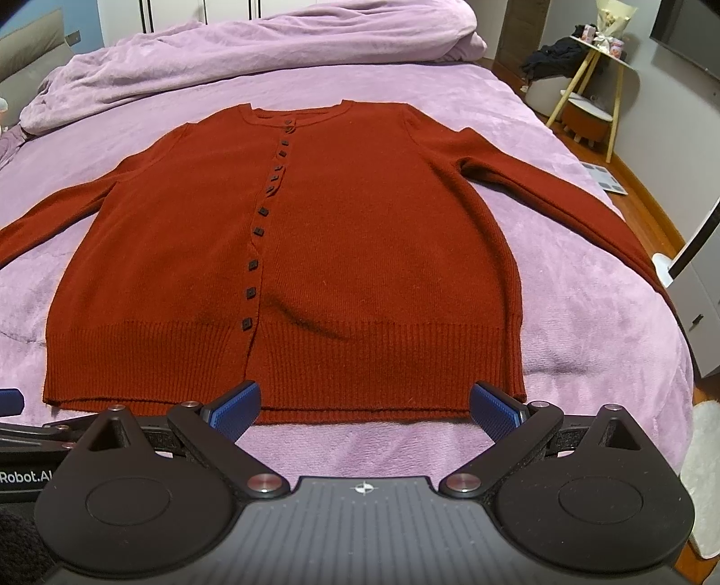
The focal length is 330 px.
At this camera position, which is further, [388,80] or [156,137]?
[388,80]

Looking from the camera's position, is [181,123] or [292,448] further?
[181,123]

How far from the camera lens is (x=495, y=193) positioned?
37.7 cm

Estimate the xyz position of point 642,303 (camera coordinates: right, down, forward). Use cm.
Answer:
(32.2, 0.8, 28.4)

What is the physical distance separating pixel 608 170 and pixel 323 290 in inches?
85.84

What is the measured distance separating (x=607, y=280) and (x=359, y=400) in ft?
0.963

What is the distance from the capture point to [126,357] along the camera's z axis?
0.772ft

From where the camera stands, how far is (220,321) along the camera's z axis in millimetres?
260

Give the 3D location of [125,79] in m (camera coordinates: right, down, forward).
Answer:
(-0.695, -0.641, 0.662)

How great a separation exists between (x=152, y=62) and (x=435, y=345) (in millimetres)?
1056

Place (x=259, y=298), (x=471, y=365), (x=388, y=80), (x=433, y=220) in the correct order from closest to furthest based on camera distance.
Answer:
(x=471, y=365) < (x=259, y=298) < (x=433, y=220) < (x=388, y=80)

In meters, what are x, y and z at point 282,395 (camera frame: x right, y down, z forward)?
(-0.057, 0.076, 0.236)

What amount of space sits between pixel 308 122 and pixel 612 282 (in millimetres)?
479

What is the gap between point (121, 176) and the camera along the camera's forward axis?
1.291 feet

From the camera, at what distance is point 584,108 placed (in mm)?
1490

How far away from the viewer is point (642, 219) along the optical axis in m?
1.318

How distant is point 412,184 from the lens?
0.376 m

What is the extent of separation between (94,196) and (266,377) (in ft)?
1.336

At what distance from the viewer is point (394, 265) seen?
0.290 m

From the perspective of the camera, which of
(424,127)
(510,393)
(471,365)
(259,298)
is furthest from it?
(424,127)

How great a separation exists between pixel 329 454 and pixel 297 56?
2.857ft

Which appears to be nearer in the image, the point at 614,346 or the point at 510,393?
the point at 510,393

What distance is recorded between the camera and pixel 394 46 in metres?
0.719
